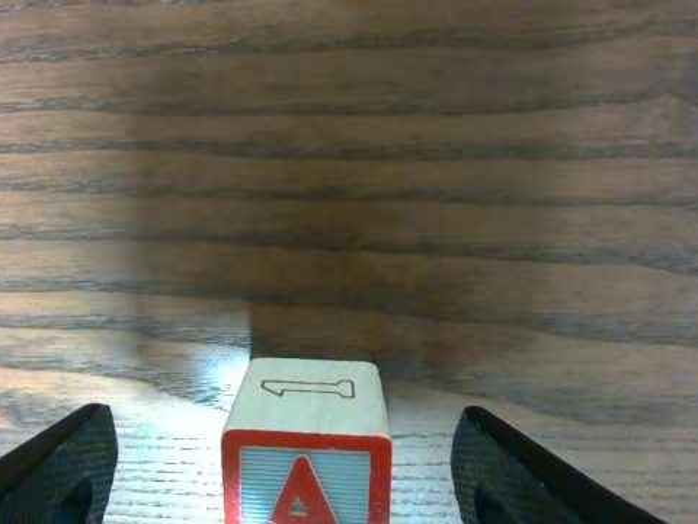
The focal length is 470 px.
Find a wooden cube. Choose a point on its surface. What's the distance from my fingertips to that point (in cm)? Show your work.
Where the fingertips would meet: pixel (276, 430), depth ≈ 9.5 cm
Wooden cube: pixel (307, 444), depth ≈ 7.9 cm
Ahead = object depth - fingertip depth = 7.9 - 9.5 = -1.6 cm
Right of the fingertips ≈ 0.5 cm
Down from the fingertips ≈ -0.3 cm
Distance = √(ahead² + right² + down²) = √((-1.6)² + 0.5² + (-0.3)²) = 1.7 cm
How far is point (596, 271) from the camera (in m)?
0.10
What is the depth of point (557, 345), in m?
0.10
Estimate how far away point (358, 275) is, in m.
0.10
